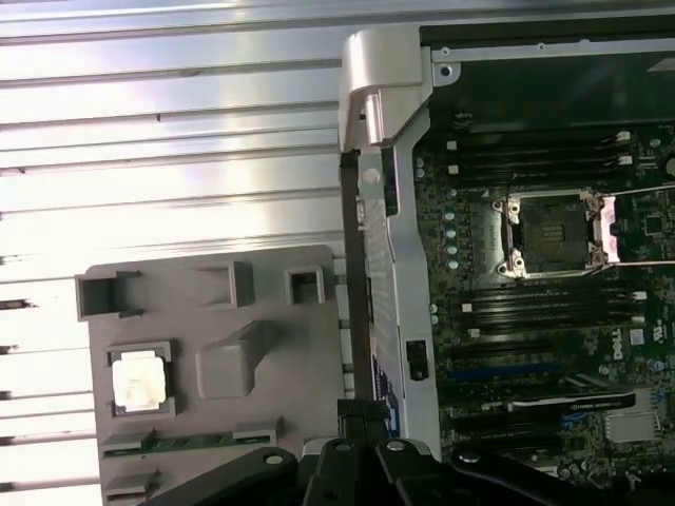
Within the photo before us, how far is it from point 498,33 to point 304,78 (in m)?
0.209

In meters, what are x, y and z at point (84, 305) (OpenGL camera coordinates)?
(-0.199, -0.037, -0.325)

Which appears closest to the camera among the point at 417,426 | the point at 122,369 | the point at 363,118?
the point at 417,426

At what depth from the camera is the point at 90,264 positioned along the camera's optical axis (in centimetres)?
37.0

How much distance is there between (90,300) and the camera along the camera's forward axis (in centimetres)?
33.3

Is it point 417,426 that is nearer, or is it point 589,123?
point 417,426

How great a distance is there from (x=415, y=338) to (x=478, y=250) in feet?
0.586

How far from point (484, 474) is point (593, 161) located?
0.349 meters

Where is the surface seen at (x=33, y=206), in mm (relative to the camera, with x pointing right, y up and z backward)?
(-273, 47, -370)

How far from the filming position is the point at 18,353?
366 millimetres

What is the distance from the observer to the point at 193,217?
1.225 ft

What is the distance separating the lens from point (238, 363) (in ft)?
0.741

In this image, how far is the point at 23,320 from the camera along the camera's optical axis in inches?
14.43

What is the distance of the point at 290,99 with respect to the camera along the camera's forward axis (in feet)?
1.241

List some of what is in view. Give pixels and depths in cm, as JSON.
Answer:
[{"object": "socket", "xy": [554, 233], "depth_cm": 35.9}, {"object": "cpu", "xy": [140, 381], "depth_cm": 34.6}]

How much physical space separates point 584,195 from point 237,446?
0.366 metres

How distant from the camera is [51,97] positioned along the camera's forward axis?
14.68 inches

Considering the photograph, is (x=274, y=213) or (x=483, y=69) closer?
(x=483, y=69)
